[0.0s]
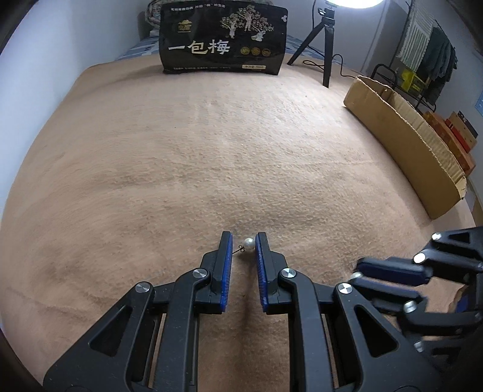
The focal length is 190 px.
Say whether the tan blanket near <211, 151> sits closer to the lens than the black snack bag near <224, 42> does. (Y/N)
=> Y.
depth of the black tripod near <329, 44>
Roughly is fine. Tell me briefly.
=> Depth: 29 cm.
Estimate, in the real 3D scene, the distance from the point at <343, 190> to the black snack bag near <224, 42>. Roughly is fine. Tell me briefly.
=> Around 32 cm.
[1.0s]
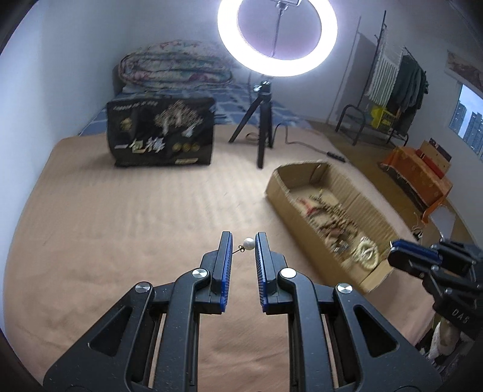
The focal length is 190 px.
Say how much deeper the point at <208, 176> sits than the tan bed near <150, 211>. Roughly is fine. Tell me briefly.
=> 9 cm farther.
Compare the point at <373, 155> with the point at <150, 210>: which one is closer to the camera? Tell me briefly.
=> The point at <150, 210> is closer.
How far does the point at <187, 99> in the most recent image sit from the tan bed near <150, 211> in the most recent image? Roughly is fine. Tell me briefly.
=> Best guess: 22 cm.
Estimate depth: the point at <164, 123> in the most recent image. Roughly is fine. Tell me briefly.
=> It's roughly 34 cm from the lens.
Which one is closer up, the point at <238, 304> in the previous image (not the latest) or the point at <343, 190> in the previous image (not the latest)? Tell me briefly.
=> Pretty sure it's the point at <238, 304> in the previous image (not the latest).
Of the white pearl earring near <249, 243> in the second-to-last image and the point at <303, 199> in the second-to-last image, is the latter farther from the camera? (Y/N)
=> Y.
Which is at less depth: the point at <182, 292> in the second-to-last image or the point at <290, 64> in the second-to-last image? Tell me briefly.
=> The point at <182, 292> in the second-to-last image.
